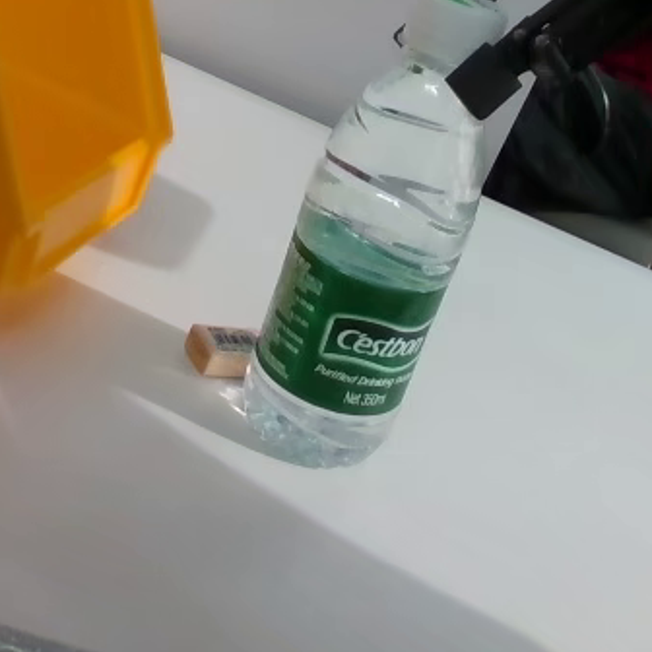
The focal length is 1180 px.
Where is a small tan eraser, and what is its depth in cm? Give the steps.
Position in the image: (222, 350)
Endpoints: (216, 378), (221, 326)
Apparent size = √((221 - 216)² + (378 - 326)²) = 52 px
Real size ≈ 2.2 cm
Distance = focal length × real size / apparent size = 1180 × 2.2 / 52 = 49.9 cm
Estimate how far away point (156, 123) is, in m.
0.511
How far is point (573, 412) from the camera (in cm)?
56.1
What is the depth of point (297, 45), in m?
0.827
